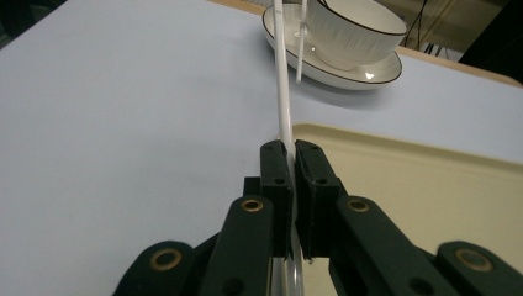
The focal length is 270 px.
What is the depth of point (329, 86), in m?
0.31
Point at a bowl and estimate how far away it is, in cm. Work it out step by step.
Pixel: (357, 31)
Edge pixels: (310, 35), (403, 35)
Span in pixels = 403 − 310 = 93 px
Real span ≈ 9.6 cm
Distance from the camera = focal length × real span / span in pixels = 270 × 9.6 / 93 = 27.9 cm
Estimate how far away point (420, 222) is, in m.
0.21
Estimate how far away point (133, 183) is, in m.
0.17
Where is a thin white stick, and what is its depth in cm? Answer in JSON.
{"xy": [300, 67], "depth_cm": 26.0}
